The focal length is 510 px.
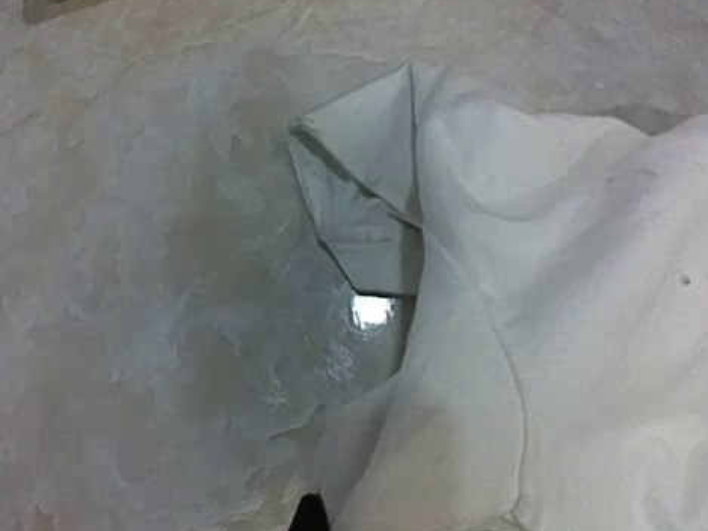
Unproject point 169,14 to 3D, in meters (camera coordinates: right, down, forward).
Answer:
(-0.104, -0.142, 0.254)

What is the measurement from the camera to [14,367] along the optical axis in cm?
20.8

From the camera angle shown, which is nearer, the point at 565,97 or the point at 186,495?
the point at 186,495

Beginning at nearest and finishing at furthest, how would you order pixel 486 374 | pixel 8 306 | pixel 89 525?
pixel 486 374 → pixel 89 525 → pixel 8 306

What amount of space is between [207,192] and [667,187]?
0.622 feet

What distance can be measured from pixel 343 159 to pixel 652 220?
0.12m

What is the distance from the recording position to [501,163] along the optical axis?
6.06 inches

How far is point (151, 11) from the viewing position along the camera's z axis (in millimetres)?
256

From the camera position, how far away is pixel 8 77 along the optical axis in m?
0.25

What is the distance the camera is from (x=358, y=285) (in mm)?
216

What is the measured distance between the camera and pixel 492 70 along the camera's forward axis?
241mm

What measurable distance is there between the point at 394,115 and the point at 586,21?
146 mm

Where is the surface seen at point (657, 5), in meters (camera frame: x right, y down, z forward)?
(0.191, -0.160, 0.254)

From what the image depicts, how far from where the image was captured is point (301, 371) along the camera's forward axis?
207 mm

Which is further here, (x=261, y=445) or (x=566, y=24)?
(x=566, y=24)

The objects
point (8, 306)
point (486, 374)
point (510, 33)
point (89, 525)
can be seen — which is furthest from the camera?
point (510, 33)

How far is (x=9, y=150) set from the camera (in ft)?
0.78

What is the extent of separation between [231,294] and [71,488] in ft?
0.39

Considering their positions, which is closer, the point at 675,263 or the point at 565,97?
the point at 675,263

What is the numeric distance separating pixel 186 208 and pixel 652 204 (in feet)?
0.63

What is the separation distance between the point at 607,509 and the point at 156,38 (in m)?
0.30

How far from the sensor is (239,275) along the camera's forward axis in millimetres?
218

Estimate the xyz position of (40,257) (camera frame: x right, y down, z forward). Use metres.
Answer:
(-0.155, -0.003, 0.221)
